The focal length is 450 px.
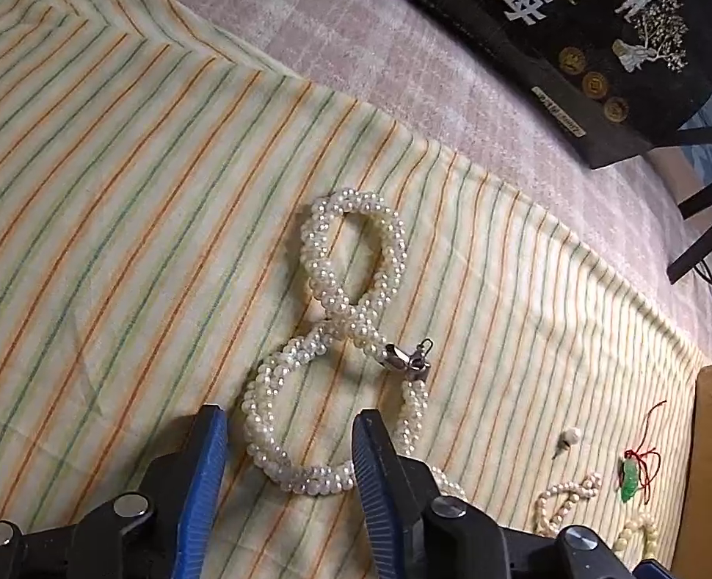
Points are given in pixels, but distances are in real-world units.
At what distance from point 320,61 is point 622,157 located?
0.207 m

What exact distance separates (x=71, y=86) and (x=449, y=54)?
7.54 inches

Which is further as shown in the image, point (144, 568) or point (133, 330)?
point (133, 330)

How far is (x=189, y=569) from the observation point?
0.064m

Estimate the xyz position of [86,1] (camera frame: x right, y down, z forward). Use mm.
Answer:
(-101, -117, 130)

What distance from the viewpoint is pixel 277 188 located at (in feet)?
0.487

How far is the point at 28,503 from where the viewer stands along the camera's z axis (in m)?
0.088

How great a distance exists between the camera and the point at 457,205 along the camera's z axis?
189mm

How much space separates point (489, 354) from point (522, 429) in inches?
1.46

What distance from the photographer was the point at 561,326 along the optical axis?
0.204 meters

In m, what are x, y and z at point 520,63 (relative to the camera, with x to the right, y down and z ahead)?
(0.102, -0.132, 0.233)

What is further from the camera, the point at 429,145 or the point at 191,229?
the point at 429,145

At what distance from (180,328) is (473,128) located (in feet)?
0.560

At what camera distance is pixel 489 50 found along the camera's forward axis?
0.236 m

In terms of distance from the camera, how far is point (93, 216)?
11.6cm

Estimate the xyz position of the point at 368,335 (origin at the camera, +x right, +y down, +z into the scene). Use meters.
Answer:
(0.004, 0.014, 0.142)

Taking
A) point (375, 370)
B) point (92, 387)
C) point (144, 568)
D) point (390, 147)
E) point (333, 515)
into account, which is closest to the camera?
point (144, 568)

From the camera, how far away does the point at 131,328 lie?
11.5 centimetres

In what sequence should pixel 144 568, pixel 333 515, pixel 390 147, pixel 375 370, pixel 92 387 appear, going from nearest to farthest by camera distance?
pixel 144 568
pixel 92 387
pixel 333 515
pixel 375 370
pixel 390 147

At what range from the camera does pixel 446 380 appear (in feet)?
0.538

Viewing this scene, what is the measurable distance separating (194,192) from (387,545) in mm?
113

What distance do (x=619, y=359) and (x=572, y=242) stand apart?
7.3 cm

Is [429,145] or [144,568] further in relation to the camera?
[429,145]
